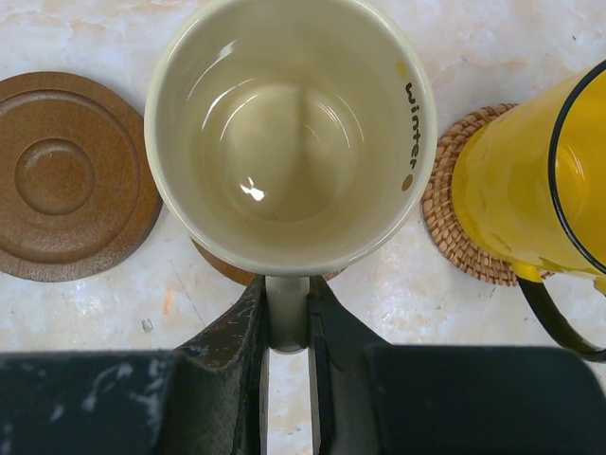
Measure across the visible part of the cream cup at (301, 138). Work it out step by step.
Actual span ≈ 8.0 cm
Endpoints: (145, 138), (436, 138)
Span in the image = 436 - 145 = 291 px
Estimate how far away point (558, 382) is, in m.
0.03
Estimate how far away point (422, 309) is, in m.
0.22
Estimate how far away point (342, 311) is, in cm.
10.2
